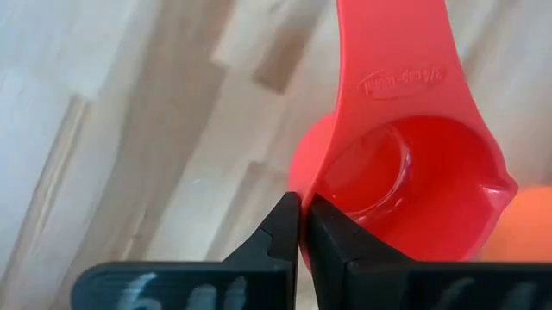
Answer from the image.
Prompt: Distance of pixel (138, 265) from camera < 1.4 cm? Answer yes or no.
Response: no

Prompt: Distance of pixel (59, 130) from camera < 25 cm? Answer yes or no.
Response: yes

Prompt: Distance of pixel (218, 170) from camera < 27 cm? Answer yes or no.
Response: yes

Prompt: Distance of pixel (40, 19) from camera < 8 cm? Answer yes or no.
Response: no

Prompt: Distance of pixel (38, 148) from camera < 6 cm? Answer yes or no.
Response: no

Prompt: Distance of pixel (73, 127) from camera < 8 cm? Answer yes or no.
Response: no

